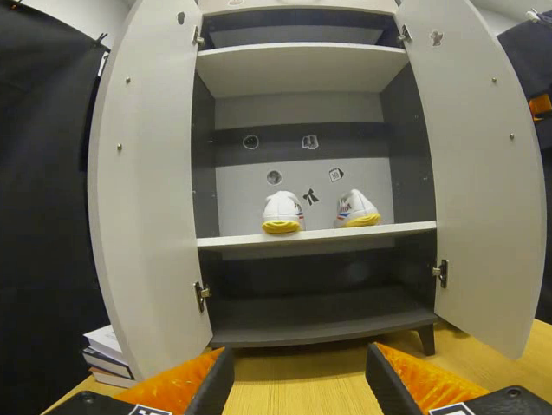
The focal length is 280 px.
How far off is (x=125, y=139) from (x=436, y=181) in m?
0.50

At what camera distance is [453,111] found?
35.9 cm

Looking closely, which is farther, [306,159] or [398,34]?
[306,159]

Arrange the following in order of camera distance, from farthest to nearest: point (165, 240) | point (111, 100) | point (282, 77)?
point (282, 77) → point (165, 240) → point (111, 100)

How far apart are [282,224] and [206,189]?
260mm

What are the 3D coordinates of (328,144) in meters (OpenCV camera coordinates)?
(0.139, -0.194, 0.722)

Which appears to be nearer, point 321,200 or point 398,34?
point 398,34

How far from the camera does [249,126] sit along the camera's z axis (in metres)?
0.72

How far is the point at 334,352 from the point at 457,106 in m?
0.62

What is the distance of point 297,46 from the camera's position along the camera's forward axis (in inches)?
18.27

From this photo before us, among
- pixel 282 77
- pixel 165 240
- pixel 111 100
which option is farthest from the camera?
pixel 282 77

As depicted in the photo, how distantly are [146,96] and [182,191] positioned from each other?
7.78 inches

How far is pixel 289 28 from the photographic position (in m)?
0.58

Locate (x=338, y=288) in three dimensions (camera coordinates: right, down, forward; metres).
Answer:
(0.177, 0.263, 0.747)

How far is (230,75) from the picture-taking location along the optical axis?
1.897ft

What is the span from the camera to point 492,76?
240mm

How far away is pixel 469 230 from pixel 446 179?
4.52 inches

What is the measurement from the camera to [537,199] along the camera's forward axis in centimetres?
20.6

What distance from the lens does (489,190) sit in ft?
0.98

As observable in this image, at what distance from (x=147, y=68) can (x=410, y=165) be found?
0.56 meters

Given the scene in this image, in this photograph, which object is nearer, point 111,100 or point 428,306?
point 111,100

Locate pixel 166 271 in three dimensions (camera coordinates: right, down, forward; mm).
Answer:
(-155, 98, 359)

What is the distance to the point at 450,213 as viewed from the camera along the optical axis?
1.356 ft
